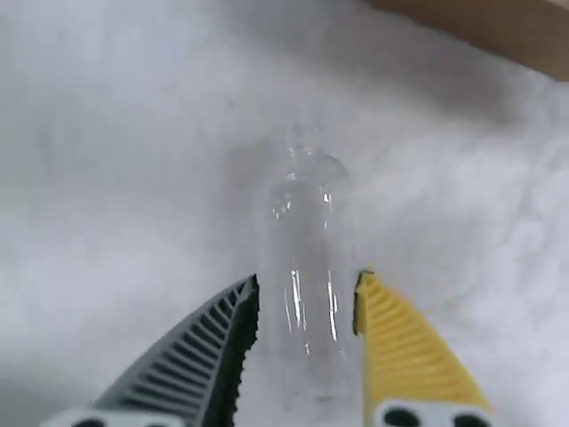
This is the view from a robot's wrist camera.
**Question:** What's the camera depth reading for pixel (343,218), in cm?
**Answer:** 17.6

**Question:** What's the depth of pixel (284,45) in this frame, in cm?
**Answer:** 16.3

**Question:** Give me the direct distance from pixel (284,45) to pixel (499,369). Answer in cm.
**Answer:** 17.9

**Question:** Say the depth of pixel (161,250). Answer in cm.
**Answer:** 17.0

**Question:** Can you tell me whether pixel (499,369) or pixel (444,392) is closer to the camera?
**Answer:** pixel (444,392)

